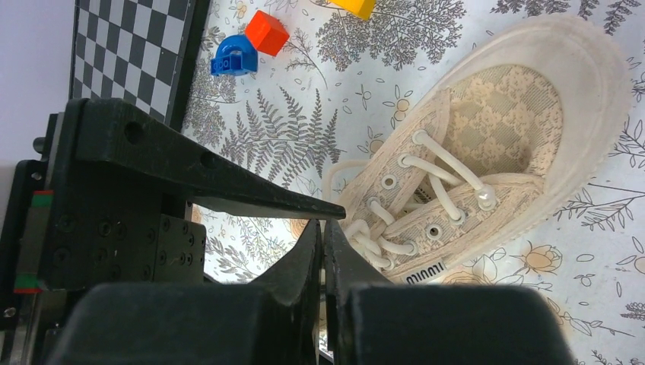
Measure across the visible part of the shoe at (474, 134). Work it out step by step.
Physical span ≈ 9.3 cm
Opposite edges: (434, 86), (545, 218)
Span in the image = √((545 − 434)² + (218 − 86)²) = 172 px
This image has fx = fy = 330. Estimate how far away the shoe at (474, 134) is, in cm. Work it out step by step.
Distance from the camera = focal length × physical span / span in the image = 330 × 9.3 / 172 = 17.8 cm
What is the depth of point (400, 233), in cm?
18.4
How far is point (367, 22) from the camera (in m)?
0.257
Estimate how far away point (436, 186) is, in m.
0.177
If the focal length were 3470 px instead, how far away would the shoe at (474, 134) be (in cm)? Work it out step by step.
Distance from the camera = focal length × physical span / span in the image = 3470 × 9.3 / 172 = 187.6 cm
